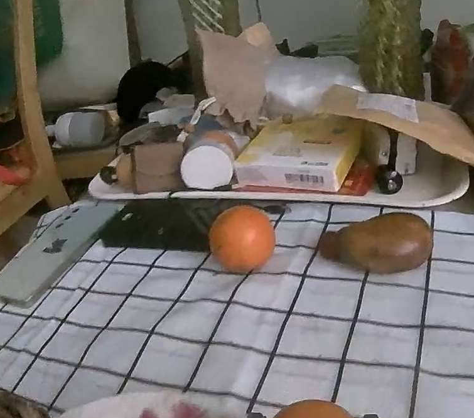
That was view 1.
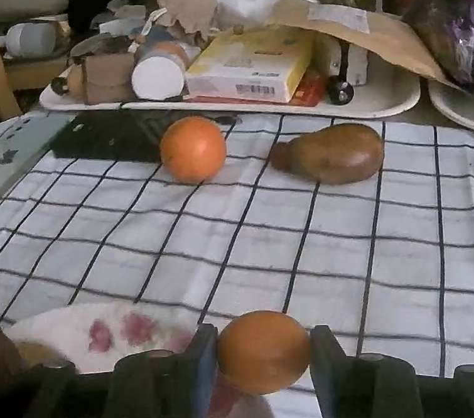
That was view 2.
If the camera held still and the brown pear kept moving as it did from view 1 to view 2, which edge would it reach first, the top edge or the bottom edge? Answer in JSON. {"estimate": "the top edge"}
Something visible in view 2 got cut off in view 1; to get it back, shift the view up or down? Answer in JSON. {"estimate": "down"}
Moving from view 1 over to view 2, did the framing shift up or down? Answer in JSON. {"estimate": "down"}
